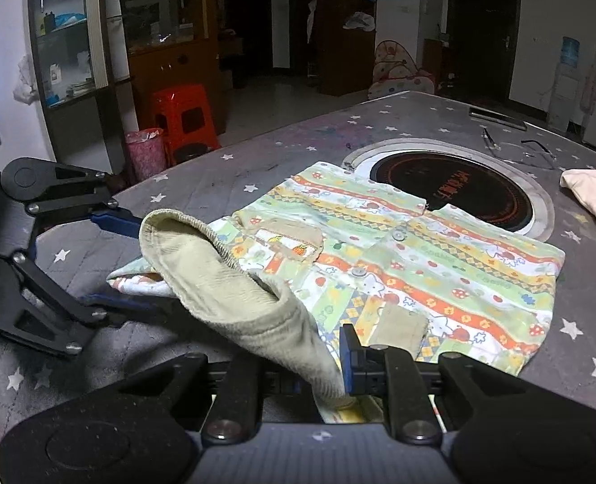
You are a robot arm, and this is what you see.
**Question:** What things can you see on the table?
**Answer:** A patterned garment, a round black cooktop, glasses, a dark flat object and some pale cloth

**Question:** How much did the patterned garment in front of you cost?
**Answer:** Can't tell from the photo

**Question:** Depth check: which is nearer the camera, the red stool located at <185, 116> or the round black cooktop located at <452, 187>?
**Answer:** the round black cooktop

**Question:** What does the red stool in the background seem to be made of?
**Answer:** Plastic

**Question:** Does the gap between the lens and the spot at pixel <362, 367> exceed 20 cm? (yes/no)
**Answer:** no

